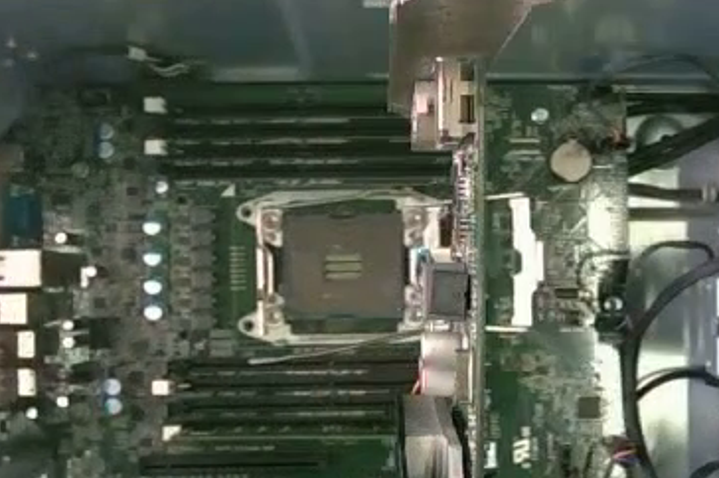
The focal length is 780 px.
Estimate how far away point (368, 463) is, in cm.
38.5
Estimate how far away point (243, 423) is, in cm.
38.2
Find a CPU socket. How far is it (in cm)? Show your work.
Pixel: (336, 251)
Endpoints: (339, 192), (339, 342)
Size in the image = 342 − 192 = 150 px
True size ≈ 7.4 cm
Distance = focal length × true size / size in the image = 780 × 7.4 / 150 = 38.5 cm
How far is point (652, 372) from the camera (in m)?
0.40
